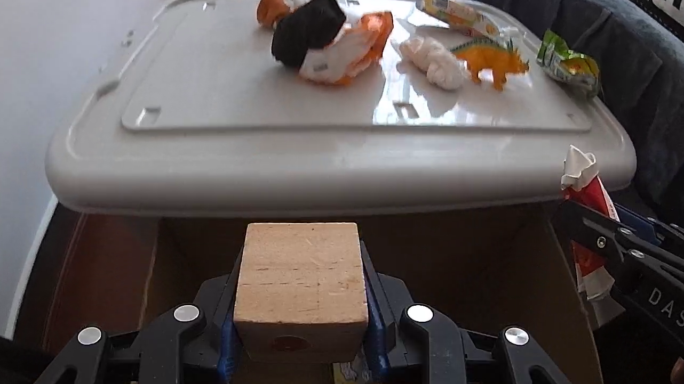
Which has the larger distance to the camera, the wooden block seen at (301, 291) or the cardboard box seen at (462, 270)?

That would be the cardboard box.

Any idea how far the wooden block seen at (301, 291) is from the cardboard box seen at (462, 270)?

Just about 13.4 in.

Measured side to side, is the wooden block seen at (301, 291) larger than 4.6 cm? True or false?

false

